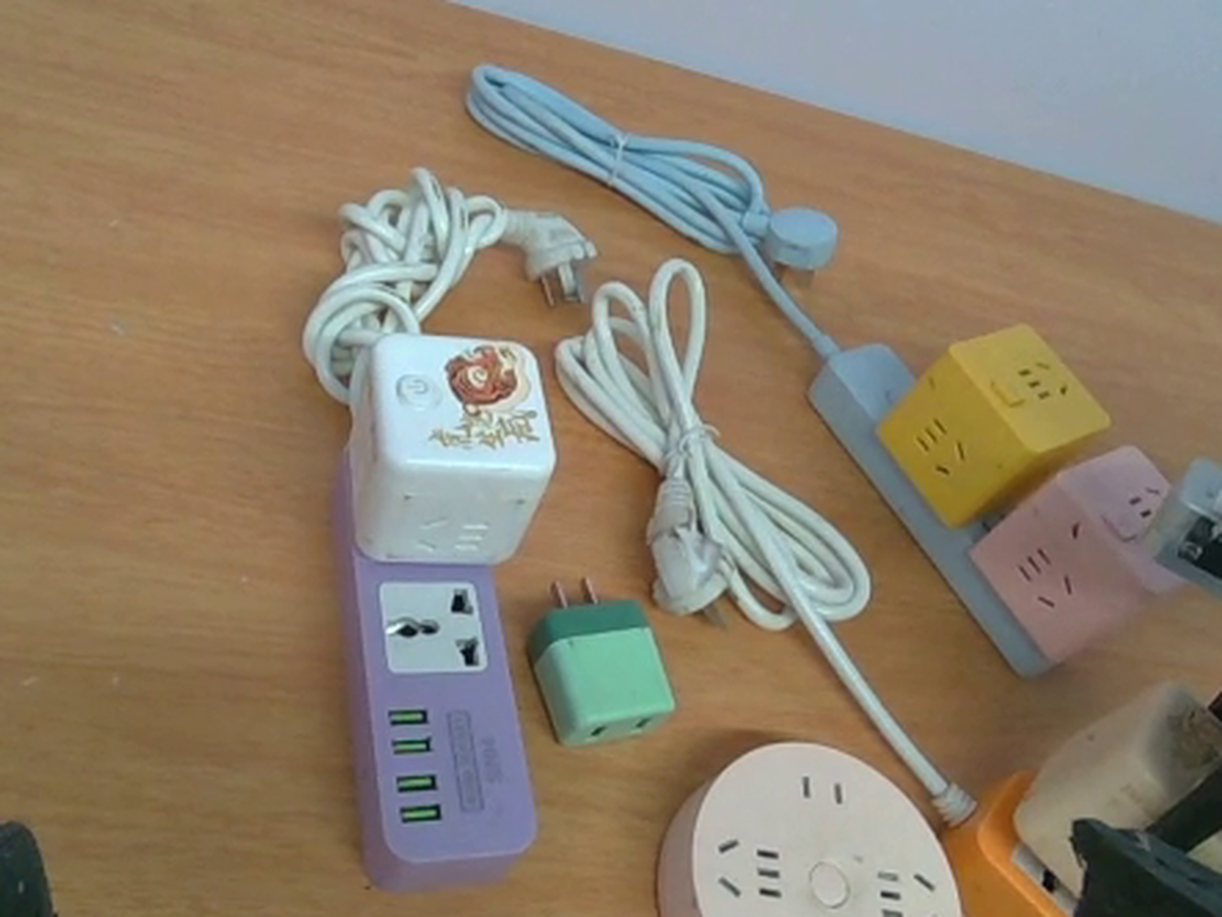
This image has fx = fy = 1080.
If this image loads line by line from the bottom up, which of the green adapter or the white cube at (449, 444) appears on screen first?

the green adapter

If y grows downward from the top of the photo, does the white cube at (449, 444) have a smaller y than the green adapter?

yes

